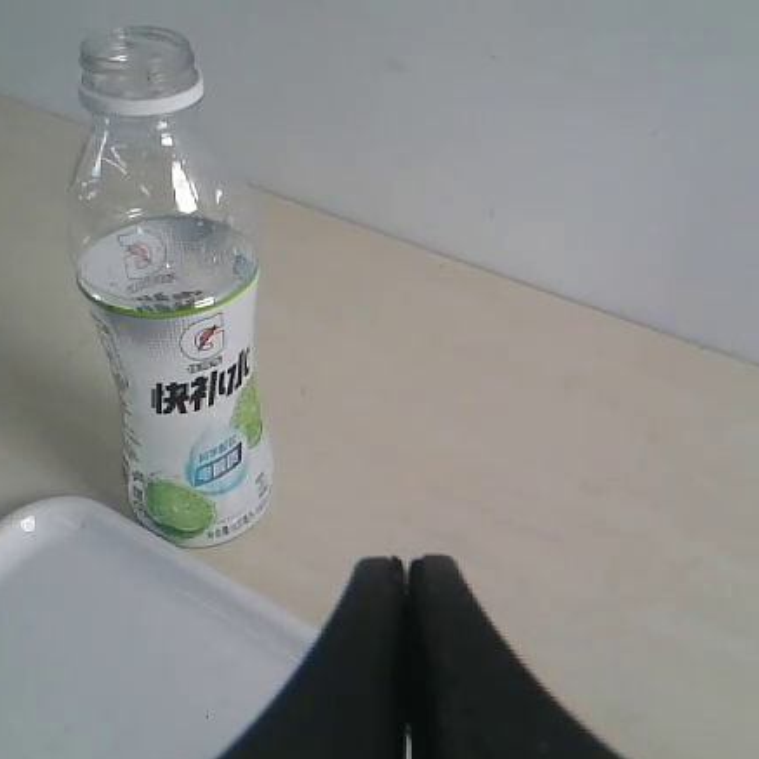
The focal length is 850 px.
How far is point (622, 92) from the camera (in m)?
0.482
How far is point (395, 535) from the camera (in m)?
0.420
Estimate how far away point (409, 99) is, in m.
0.567
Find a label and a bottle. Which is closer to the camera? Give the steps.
Label: pixel (198, 461), depth ≈ 35.7 cm
Bottle: pixel (160, 233), depth ≈ 27.7 cm
Comparison: 27.7 < 35.7
Closer: bottle
